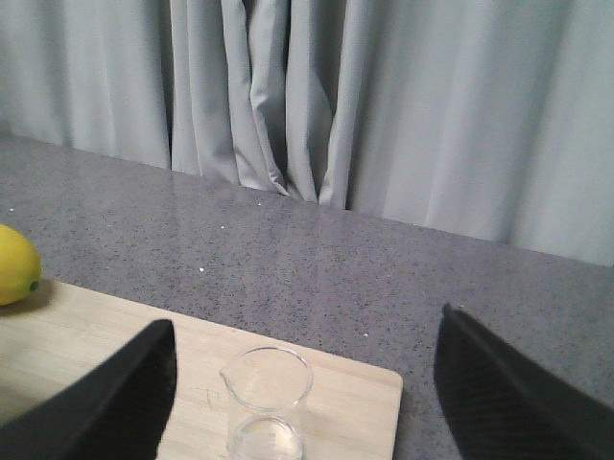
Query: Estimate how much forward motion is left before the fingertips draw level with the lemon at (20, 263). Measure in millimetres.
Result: 236 mm
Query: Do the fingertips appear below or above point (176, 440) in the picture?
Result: above
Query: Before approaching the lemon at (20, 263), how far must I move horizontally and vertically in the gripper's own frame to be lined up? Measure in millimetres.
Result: 222 mm to the left, 90 mm down
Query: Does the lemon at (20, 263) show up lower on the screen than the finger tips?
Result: no
